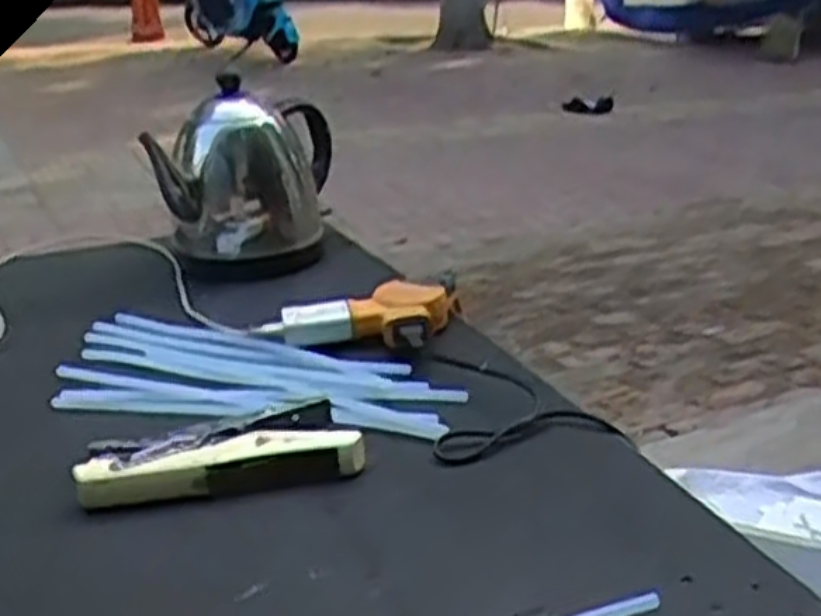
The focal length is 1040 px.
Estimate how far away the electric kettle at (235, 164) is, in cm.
102.2
